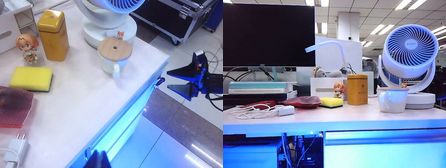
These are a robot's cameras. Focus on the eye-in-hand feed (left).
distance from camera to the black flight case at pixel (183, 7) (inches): 59.8
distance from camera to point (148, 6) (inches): 69.8
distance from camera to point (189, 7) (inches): 59.0
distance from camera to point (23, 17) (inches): 22.8
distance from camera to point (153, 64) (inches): 24.5
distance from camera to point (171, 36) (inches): 69.2
